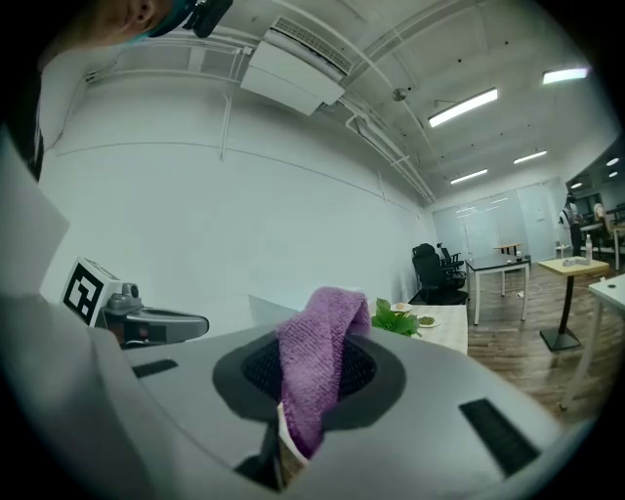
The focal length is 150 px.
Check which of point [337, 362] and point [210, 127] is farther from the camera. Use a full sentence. Of point [337, 362] and point [210, 127], the one sitting further away is point [210, 127].
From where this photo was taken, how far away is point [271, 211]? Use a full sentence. From the viewpoint of this photo, point [271, 211] is 1183 mm away.
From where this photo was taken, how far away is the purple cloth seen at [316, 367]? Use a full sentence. The distance between the lens and the purple cloth seen at [316, 367] is 57 mm.
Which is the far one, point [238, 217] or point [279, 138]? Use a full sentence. Of point [238, 217] and point [279, 138], the camera is farther from point [279, 138].
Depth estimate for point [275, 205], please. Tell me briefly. Judging by eye, point [275, 205] is 1212 mm from the camera.
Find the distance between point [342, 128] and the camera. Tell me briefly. Point [342, 128] is at a depth of 2123 mm.
